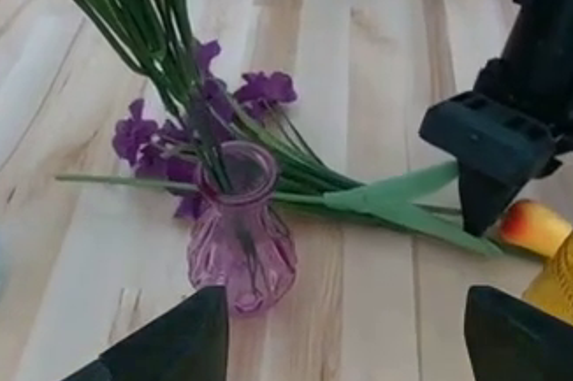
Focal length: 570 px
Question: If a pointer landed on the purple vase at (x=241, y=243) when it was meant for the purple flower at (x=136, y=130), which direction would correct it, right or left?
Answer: left

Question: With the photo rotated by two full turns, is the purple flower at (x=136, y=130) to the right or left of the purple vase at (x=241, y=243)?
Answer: left

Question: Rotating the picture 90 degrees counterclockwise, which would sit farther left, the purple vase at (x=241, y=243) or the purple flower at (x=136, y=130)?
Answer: the purple flower

